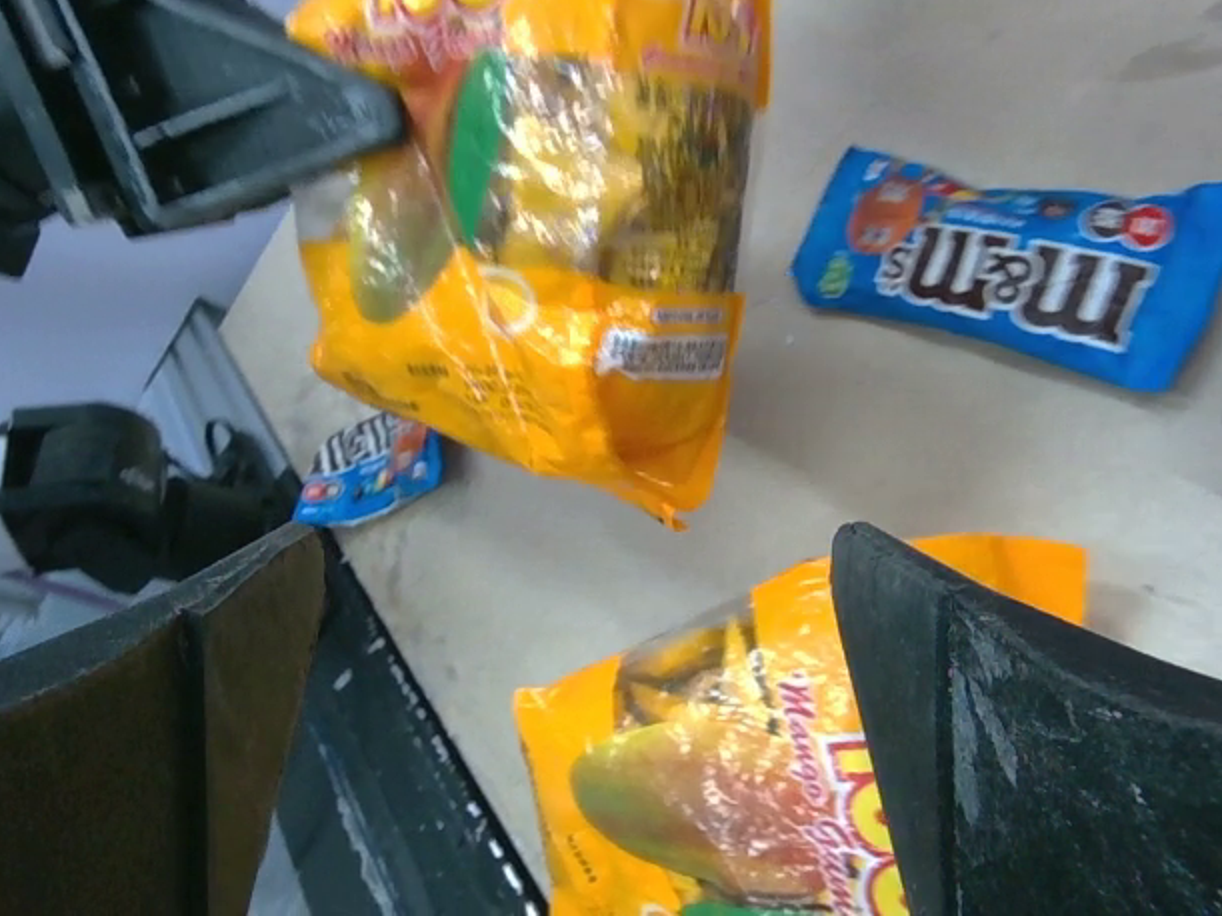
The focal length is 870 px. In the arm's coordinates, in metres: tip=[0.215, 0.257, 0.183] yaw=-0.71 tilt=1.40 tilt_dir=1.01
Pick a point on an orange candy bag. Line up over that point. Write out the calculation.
Orange candy bag: pixel (519, 247)
Spot straight below the gripper: (946, 683)
Gap right in the picture ≈ -0.035 m
Gap up in the picture ≈ 0.091 m
Picture right, in the arm's axes = (cos(yaw), sin(yaw)) = (cos(-0.71), sin(-0.71)) = (0.758, -0.652)
Picture up, in the arm's axes = (-sin(yaw), cos(yaw)) = (0.652, 0.758)
Move = gap right × picture right + gap up × picture up = -0.035 × (0.758, -0.652) + 0.091 × (0.652, 0.758) = (0.033, 0.092) m
Goal = tip + move = (0.215, 0.257) + (0.033, 0.092) = (0.248, 0.349) m
Length of the move = √(0.033² + 0.092²) = 0.098 m
Lined up before the move (within 0.02 m)? 0.098 ≥ 0.02, so no
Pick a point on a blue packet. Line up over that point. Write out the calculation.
Blue packet: pixel (1067, 275)
Spot straight below the gripper: (946, 683)
Gap right in the picture ≈ 0.064 m
Gap up in the picture ≈ 0.111 m
Picture right, in the arm's axes = (cos(yaw), sin(yaw)) = (cos(-0.71), sin(-0.71)) = (0.758, -0.652)
Picture up, in the arm's axes = (-sin(yaw), cos(yaw)) = (0.652, 0.758)
Move = gap right × picture right + gap up × picture up = 0.064 × (0.758, -0.652) + 0.111 × (0.652, 0.758) = (0.121, 0.042) m
Goal = tip + move = (0.215, 0.257) + (0.121, 0.042) = (0.336, 0.299) m
Length of the move = √(0.121² + 0.042²) = 0.128 m
Lined up before the move (within 0.02 m)? 0.128 ≥ 0.02, so no
